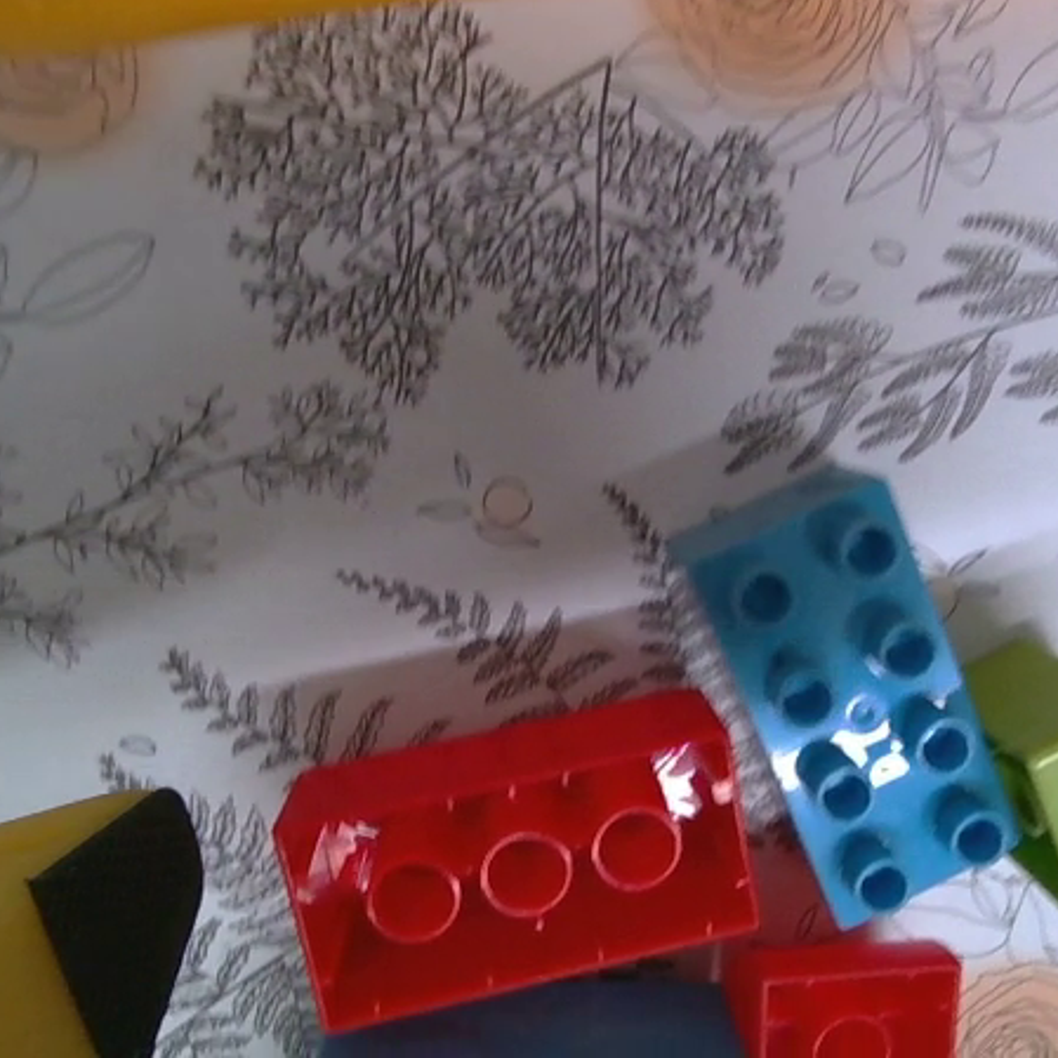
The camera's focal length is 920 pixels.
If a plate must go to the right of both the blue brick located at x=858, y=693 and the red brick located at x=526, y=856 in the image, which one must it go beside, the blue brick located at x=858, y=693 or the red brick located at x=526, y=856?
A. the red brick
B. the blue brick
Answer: B. the blue brick
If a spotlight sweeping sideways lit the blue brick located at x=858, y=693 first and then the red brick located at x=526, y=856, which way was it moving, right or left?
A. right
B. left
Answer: B. left
